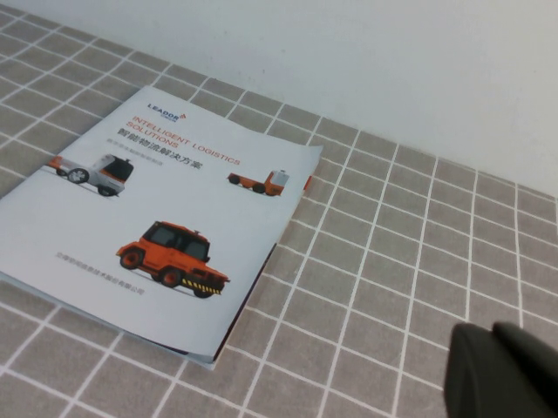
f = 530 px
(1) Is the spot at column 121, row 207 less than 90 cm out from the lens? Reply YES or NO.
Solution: YES.
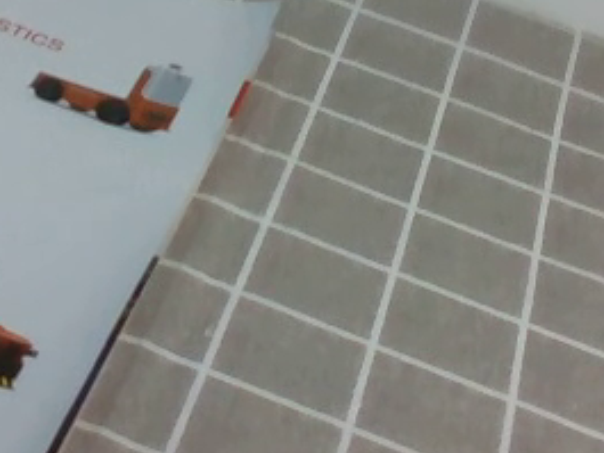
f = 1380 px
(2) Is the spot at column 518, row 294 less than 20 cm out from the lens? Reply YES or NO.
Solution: NO.
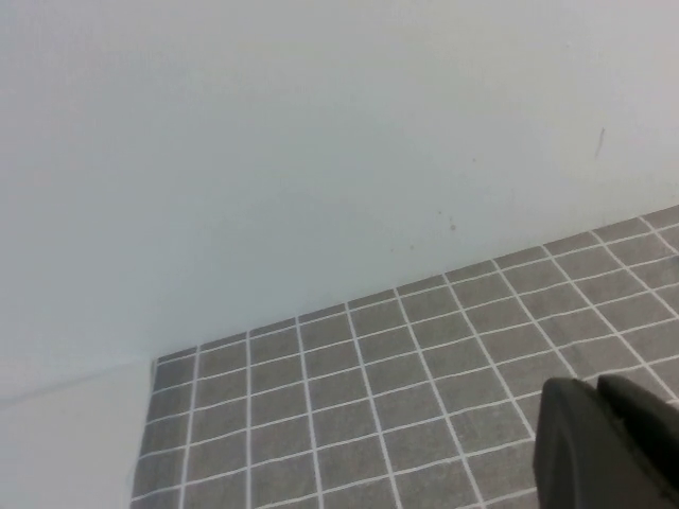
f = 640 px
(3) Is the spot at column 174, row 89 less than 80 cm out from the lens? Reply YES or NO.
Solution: YES.
